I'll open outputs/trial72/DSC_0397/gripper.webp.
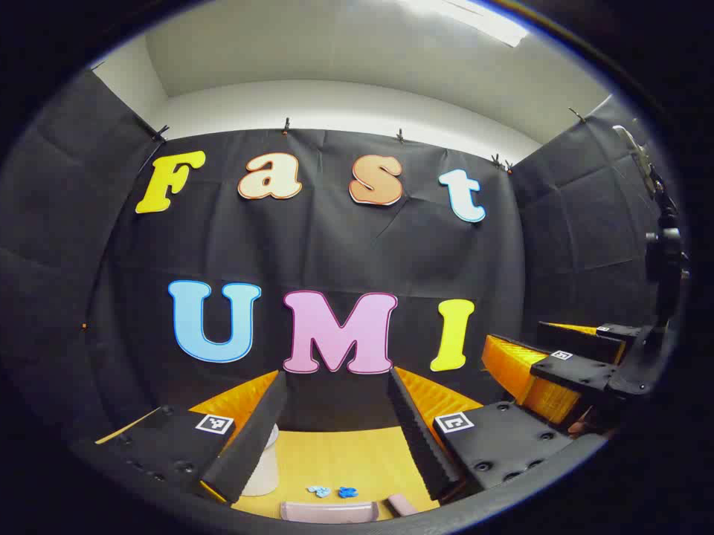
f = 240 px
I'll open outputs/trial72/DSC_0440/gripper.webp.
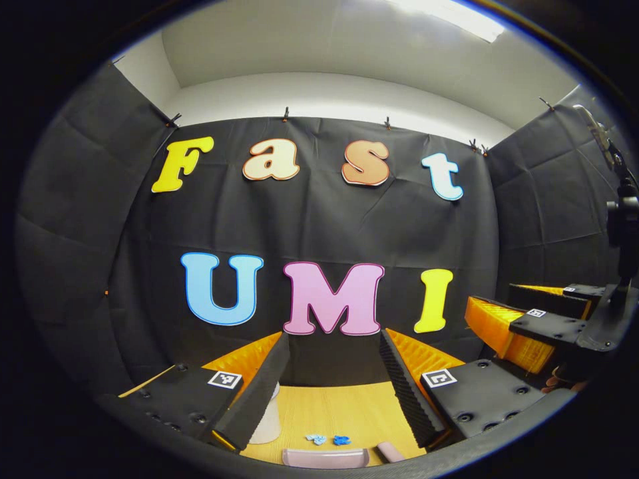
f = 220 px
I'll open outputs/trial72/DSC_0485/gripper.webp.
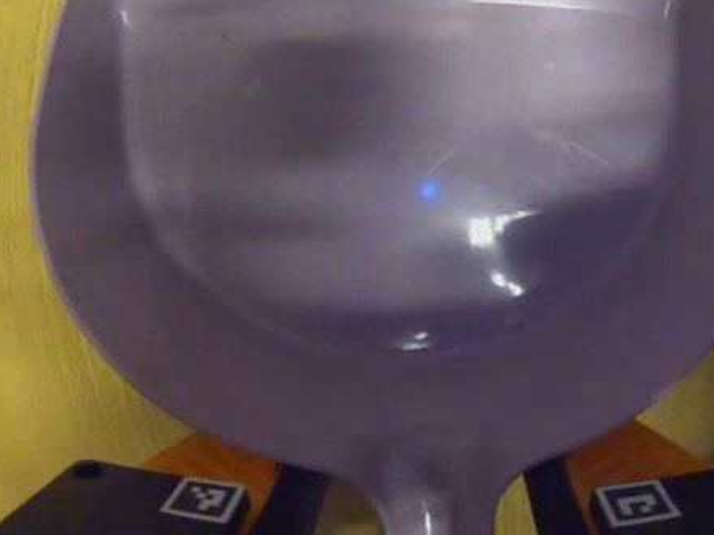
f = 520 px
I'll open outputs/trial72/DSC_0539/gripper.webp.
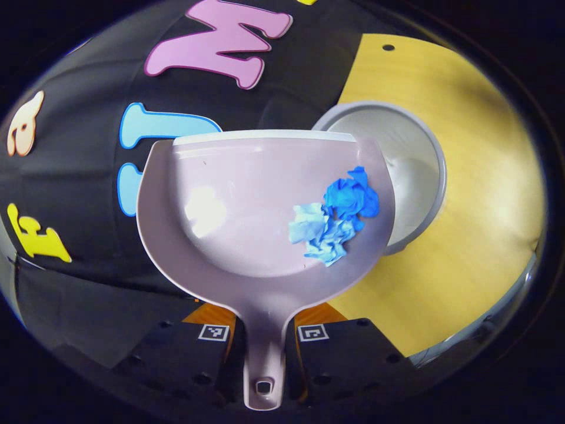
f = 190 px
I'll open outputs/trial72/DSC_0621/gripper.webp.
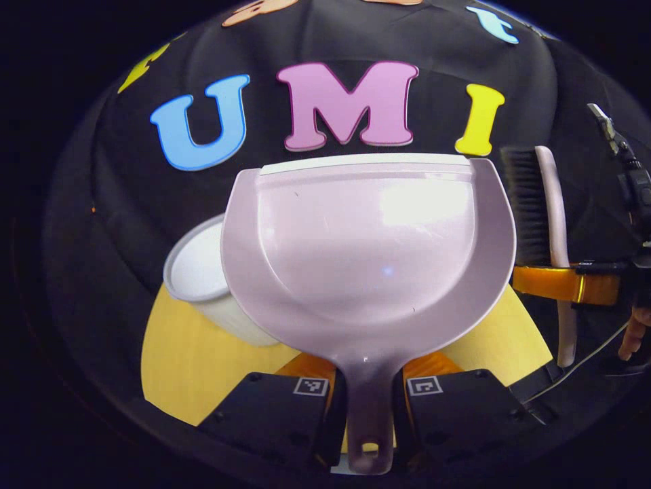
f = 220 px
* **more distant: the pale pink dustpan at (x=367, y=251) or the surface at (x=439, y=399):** pale pink dustpan at (x=367, y=251)
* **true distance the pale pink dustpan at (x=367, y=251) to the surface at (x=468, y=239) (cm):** 7.0
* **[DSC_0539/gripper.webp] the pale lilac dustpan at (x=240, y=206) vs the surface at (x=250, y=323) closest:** surface at (x=250, y=323)
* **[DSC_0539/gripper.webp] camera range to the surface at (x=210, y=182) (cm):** 14.0
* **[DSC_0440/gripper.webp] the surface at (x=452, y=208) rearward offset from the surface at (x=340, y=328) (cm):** 11.0
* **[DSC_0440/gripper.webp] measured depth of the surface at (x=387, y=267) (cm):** 71.2
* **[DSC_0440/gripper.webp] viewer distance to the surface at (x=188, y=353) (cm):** 62.6
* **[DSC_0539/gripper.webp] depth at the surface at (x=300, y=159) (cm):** 14.5
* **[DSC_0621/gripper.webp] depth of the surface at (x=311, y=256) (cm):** 14.5
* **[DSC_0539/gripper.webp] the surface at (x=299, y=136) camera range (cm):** 14.4
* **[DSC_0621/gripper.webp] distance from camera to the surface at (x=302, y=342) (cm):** 10.8
